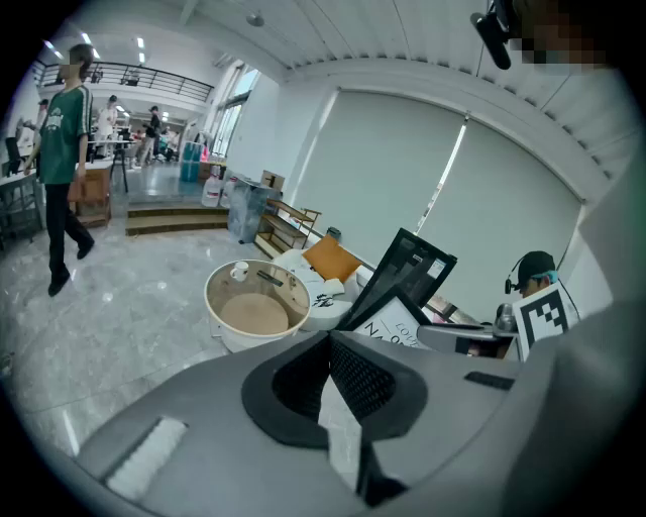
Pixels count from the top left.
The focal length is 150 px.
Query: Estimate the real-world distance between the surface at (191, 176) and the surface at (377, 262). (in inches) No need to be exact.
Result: Close to 165 in.
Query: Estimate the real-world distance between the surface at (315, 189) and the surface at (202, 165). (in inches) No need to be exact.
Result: Close to 120 in.
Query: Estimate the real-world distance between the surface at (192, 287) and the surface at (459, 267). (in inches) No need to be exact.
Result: Close to 101 in.
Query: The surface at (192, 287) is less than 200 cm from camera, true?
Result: Yep.
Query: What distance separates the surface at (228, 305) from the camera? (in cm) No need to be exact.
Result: Roughly 89 cm.
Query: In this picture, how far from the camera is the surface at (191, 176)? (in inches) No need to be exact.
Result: About 101 in.
